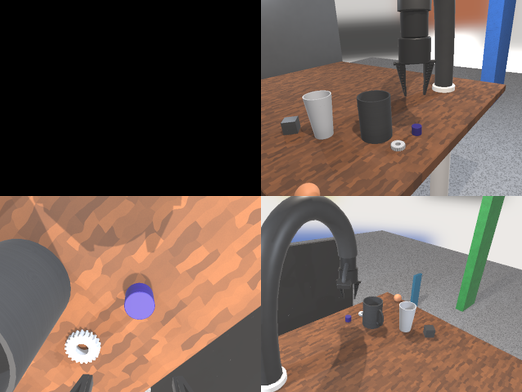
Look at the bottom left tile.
Pixel (x=32, y=335) appears at a camera distance of 139mm.
The distance from the camera to the gear at (x=79, y=352) is 240mm.
The distance separating the cylinder at (x=139, y=301) and the gear at (x=79, y=352) is roughly 88mm.
Pixel (x=117, y=279) lies at roughly 217mm from the camera.
